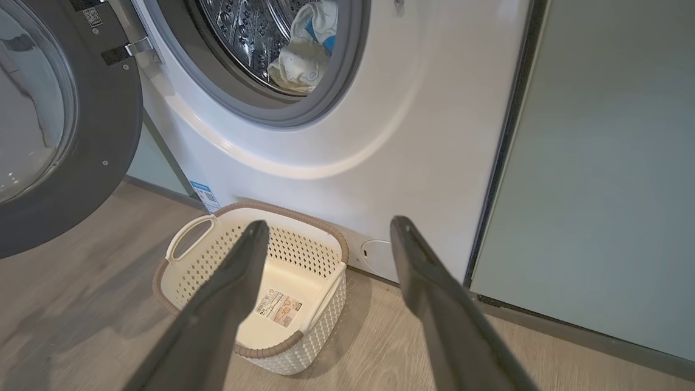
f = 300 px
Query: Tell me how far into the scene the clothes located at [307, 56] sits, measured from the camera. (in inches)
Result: Approximately 18.0 in.
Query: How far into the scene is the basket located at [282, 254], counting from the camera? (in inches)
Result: Approximately 23.8 in.
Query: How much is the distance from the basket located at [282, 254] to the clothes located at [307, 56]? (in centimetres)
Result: Approximately 37.5 cm.
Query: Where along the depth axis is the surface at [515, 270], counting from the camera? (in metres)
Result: Approximately 0.377 m.
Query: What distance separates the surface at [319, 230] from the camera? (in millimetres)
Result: Approximately 499 mm.
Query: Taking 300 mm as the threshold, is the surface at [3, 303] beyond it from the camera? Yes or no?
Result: Yes.
